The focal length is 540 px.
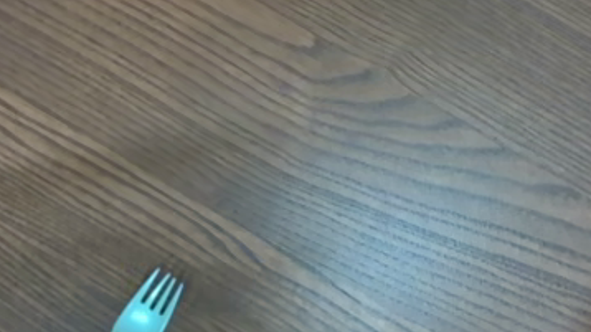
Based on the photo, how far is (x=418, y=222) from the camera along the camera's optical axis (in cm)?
32.0

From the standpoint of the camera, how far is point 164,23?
1.064 feet

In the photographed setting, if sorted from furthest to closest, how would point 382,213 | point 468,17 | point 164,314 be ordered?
point 468,17
point 382,213
point 164,314

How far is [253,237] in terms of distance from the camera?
0.31 meters

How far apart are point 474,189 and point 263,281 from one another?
0.14 m

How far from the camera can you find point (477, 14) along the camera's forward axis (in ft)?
1.12

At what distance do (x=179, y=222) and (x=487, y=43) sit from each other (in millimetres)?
218

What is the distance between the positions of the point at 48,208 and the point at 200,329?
111mm

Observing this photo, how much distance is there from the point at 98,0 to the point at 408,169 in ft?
0.69

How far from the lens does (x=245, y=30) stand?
1.076ft

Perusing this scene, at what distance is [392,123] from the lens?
32.7 centimetres

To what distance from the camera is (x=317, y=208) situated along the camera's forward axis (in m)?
0.32

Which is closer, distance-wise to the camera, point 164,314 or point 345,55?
point 164,314

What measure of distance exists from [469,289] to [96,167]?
230mm

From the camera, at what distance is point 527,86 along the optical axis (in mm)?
338

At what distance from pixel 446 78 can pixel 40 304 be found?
274 mm

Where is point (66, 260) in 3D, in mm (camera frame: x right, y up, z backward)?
(-131, -54, -299)

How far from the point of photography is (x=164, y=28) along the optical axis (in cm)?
32.4

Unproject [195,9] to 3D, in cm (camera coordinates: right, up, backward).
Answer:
(-6.1, 9.5, -32.7)

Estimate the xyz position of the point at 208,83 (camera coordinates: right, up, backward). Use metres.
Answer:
(-0.052, 0.049, -0.321)

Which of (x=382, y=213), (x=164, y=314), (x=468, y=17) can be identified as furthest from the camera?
(x=468, y=17)

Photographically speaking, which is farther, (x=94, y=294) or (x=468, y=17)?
(x=468, y=17)

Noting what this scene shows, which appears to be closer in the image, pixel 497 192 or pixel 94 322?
pixel 94 322
